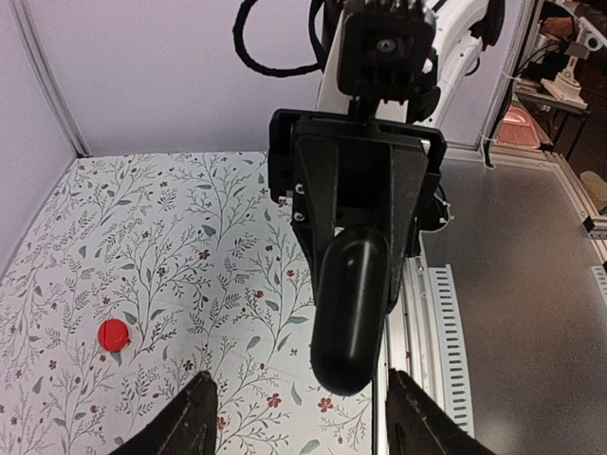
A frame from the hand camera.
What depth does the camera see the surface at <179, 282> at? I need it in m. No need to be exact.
0.47m.
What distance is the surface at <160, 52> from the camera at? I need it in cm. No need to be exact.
55cm.
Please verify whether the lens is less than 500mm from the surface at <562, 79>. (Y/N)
N.
